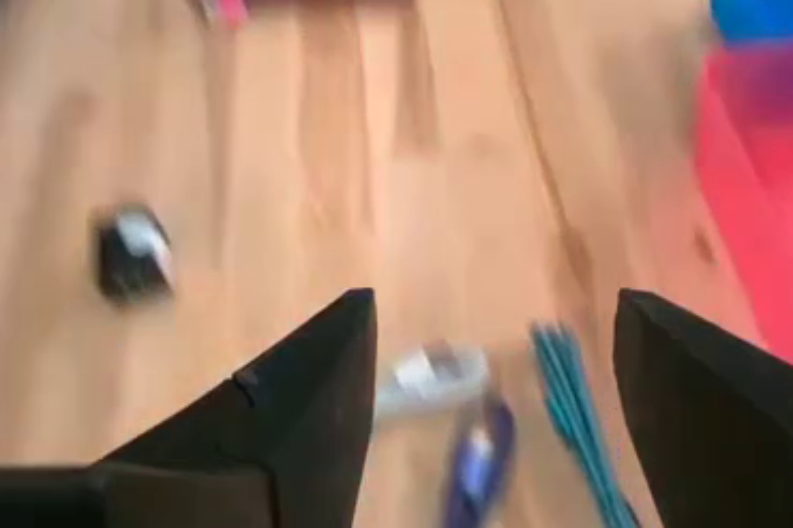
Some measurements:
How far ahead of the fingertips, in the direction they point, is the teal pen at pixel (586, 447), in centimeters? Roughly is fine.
The teal pen at pixel (586, 447): 16 centimeters.
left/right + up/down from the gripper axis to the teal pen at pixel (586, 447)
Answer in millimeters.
Move the gripper 53 millimeters to the right and 152 millimeters down.
